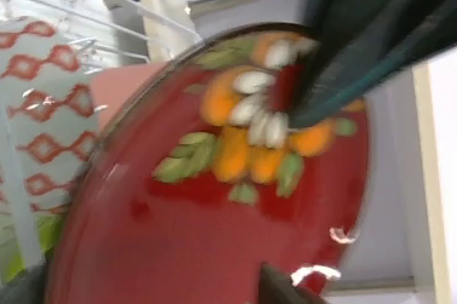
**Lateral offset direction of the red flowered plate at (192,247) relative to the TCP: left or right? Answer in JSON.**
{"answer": "right"}

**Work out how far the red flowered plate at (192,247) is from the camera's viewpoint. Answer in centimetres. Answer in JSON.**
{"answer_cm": 17.7}

